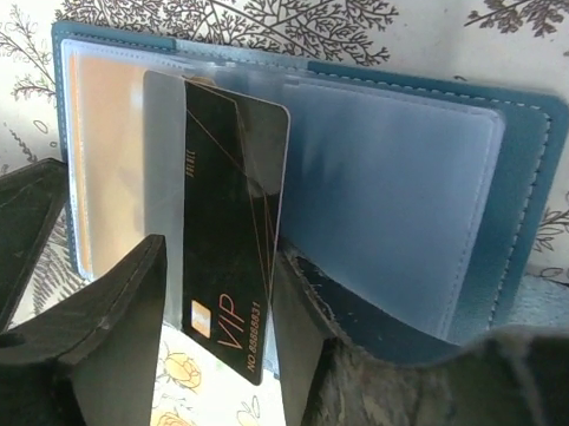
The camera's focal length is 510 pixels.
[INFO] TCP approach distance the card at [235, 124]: 16mm
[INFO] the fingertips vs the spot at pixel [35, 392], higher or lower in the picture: higher
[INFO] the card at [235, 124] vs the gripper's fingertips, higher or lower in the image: higher
